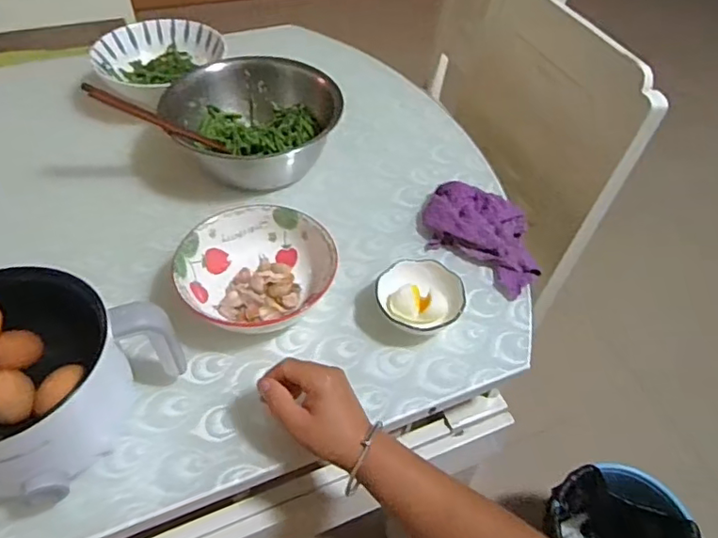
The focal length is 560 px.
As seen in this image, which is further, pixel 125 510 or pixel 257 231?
pixel 257 231

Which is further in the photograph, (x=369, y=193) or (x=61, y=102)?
(x=61, y=102)

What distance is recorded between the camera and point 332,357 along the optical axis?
628 millimetres

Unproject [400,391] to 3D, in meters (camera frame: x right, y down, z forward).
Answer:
(0.044, 0.130, 0.598)

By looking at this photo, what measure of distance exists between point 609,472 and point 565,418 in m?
0.311

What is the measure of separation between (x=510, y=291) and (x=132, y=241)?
501mm

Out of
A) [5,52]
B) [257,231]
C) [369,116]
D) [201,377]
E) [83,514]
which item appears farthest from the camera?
[5,52]

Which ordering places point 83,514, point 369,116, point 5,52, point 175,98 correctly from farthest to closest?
point 5,52 > point 369,116 > point 175,98 > point 83,514

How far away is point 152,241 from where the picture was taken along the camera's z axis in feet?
2.496

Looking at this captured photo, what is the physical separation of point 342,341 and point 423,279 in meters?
0.118

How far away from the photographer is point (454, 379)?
0.608 meters

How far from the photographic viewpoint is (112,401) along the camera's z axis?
0.561m

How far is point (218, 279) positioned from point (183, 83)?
311mm

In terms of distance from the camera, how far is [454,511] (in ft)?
1.518

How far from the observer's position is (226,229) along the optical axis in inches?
27.16

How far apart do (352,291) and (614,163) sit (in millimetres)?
437

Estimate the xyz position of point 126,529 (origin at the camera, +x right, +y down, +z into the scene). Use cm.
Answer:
(-21.0, 23.6, 52.0)

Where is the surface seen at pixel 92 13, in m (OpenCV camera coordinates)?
(-0.718, -0.691, 1.564)

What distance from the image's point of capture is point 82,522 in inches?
20.25

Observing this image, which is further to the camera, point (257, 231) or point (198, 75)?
point (198, 75)

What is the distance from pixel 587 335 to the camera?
4.244 ft

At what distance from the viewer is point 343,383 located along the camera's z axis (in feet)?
1.731

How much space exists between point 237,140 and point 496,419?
51.8 cm
